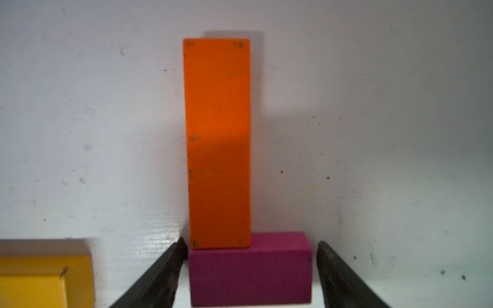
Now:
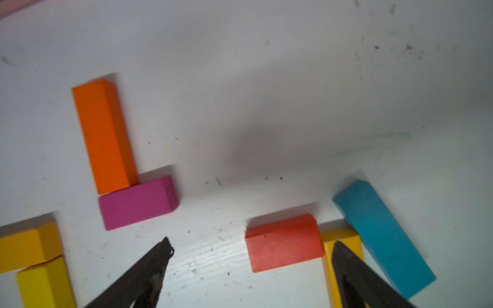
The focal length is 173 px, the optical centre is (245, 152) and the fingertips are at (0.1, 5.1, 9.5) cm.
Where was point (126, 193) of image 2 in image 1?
[240, 258]
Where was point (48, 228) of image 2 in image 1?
[79, 276]
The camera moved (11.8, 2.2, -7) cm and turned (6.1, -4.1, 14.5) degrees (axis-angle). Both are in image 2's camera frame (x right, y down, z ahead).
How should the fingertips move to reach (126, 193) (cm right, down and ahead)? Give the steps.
Same point in image 1: (240, 258)
Lens distortion: small
Corrected for the turn = (240, 258) rotated by (-6.1, 4.1, -14.5) degrees = (284, 282)
Disparity in x = 284 - 126 = 158 px
Pixels from centre = 284 - 245 = 39 px
Depth = (focal length * move right - pixels from centre * move ahead) / disparity = (173 * 11.8 - 39 * (-7)) / 158 = (2041.4 - (-273)) / 158 = 2314.4 / 158 = 14.6 cm
Right of the camera: about -10.1 cm
Down from the camera: about 3.2 cm
From the fingertips = (right, down, depth) - fingertips = (-10.1, 3.2, 14.6) - (0.1, 5.1, 9.5) = (-10.2, -1.9, 5.1) cm
Between the fingers? no
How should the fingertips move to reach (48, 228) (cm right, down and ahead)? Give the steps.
Same point in image 1: (79, 276)
Lens distortion: small
Corrected for the turn = (79, 276) rotated by (-6.1, 4.1, -14.5) degrees = (126, 337)
Disparity in y = 337 - 228 = 109 px
Pixels from centre = 337 - 152 = 185 px
Depth = (focal length * move down - pixels from centre * move ahead) / disparity = (173 * 2.2 - 185 * (-7)) / 109 = (380.6 - (-1295)) / 109 = 1675.6 / 109 = 15.4 cm
Right of the camera: about -17.7 cm
Down from the camera: about 6.3 cm
From the fingertips = (right, down, depth) - fingertips = (-17.7, 6.3, 15.4) - (0.1, 5.1, 9.5) = (-17.8, 1.2, 5.9) cm
Between the fingers? no
